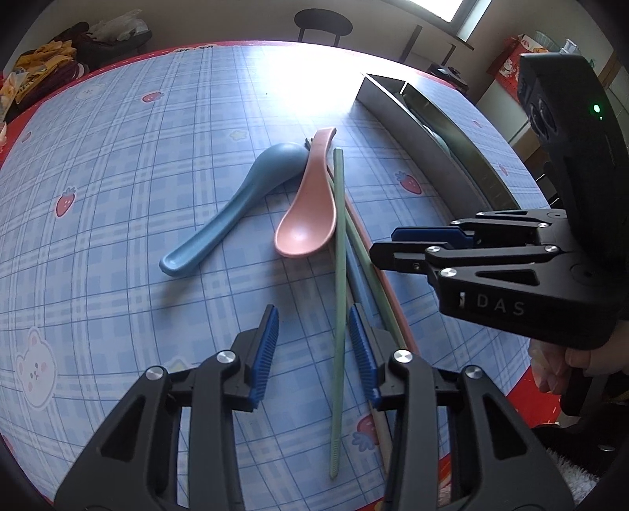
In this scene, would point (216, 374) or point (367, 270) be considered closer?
point (216, 374)

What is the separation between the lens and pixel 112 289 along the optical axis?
0.369 ft

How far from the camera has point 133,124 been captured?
0.172 m

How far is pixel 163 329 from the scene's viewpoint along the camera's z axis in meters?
0.114

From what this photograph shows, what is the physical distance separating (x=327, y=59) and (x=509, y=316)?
46.9 centimetres

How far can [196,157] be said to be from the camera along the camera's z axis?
17.1 cm

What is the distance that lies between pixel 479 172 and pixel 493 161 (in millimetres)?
173

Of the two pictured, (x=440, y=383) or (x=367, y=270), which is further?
(x=367, y=270)

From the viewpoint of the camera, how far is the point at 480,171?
238 mm

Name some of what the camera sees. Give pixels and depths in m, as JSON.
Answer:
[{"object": "green chopstick", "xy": [338, 299], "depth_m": 0.138}]

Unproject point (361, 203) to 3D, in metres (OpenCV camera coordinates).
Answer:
(0.038, -0.039, 0.190)

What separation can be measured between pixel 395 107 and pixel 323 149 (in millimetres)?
127

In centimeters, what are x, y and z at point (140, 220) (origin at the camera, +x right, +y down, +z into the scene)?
(-12.1, -2.3, 13.7)

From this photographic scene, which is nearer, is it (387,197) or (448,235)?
(448,235)

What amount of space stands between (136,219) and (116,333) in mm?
80

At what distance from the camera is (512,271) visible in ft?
0.215

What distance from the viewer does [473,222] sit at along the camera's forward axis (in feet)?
0.425

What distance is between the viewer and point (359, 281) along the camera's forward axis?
0.492ft
